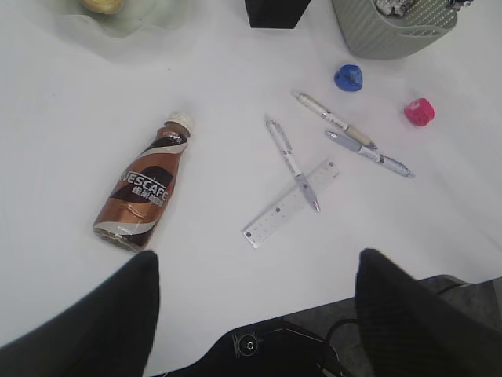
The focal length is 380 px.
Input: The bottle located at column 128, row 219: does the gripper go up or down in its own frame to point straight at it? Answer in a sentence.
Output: To aim directly at the bottle located at column 128, row 219, the end effector must shift, in its own frame, down.
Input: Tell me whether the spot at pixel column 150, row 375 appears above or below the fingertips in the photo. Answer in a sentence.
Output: In the photo, the spot at pixel column 150, row 375 is below the fingertips.
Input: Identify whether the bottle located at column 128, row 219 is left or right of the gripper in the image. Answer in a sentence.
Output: To center on the bottle located at column 128, row 219, the arm must translate left.
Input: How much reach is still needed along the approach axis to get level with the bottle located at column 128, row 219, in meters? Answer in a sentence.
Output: The approach-axis offset between the TCP and the bottle located at column 128, row 219 is 0.24 meters.
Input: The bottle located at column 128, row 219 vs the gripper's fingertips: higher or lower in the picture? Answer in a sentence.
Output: In the picture, the bottle located at column 128, row 219 appears higher than the gripper's fingertips.
